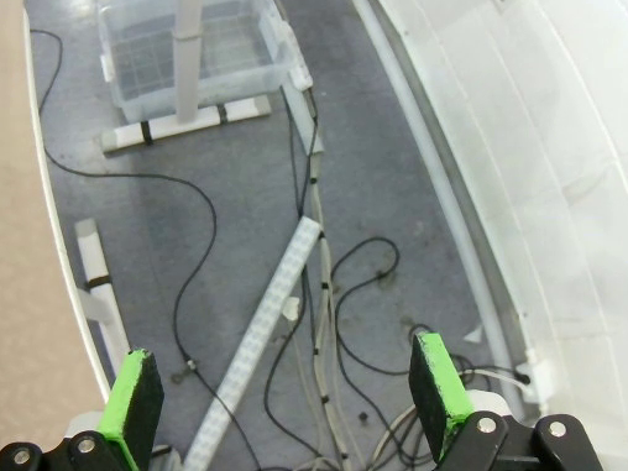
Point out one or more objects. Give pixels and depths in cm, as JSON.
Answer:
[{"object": "floor", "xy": [231, 178], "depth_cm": 122.9}]

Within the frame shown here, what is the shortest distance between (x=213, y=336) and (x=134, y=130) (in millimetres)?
606

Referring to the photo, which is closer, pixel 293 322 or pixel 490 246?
pixel 293 322

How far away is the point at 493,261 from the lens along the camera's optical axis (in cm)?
132.4

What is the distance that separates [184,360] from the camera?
43.09 inches

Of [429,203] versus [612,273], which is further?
[429,203]

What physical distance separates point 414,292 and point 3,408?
3.851ft

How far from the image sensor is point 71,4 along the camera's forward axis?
122.3cm

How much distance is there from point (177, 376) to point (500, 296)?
3.210 feet

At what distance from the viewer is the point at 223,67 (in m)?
1.311

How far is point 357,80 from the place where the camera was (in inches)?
55.55

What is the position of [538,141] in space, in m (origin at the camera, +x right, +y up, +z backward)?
(0.577, 0.242, -1.038)

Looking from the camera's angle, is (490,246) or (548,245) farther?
(490,246)

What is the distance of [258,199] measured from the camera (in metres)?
1.236

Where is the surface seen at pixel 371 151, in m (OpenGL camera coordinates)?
(0.178, 0.260, -1.364)

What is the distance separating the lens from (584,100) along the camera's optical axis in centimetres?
86.4

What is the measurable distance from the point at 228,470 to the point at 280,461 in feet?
0.465

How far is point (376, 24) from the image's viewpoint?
4.833ft
